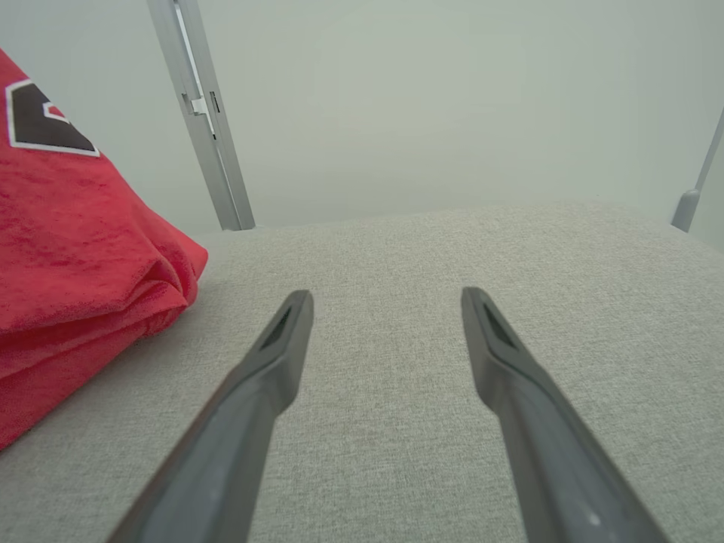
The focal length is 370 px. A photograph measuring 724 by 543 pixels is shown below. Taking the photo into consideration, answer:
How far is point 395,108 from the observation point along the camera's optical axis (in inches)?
26.45

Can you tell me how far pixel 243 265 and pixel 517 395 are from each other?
33.7 centimetres

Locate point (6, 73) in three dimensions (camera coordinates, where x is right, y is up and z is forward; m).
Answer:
(-0.193, 0.108, 0.195)

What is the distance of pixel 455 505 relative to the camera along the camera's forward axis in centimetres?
17.5

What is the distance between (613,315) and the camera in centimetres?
27.0

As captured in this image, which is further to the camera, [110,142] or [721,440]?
[110,142]

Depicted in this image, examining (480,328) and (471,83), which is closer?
(480,328)

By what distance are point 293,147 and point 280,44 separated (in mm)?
169

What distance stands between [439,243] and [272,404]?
12.70 inches

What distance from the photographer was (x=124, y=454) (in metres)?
0.207

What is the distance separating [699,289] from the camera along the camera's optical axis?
29.3cm

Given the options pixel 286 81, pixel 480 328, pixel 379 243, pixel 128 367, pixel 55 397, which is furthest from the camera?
pixel 286 81

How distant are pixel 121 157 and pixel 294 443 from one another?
71.5 cm

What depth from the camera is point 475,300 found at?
0.318 ft

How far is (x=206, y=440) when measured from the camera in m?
0.064

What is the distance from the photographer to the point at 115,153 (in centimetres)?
69.2

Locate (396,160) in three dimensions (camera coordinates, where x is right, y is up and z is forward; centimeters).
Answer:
(6.7, 21.6, 72.1)

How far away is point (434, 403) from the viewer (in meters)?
0.220

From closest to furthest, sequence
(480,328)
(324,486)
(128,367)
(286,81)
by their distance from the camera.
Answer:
(480,328) → (324,486) → (128,367) → (286,81)

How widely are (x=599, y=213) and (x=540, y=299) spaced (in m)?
0.221

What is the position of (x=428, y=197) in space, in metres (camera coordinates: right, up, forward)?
(0.138, 0.151, 0.765)

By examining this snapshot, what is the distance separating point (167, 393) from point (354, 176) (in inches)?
22.57

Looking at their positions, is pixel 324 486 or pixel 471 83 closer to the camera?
pixel 324 486
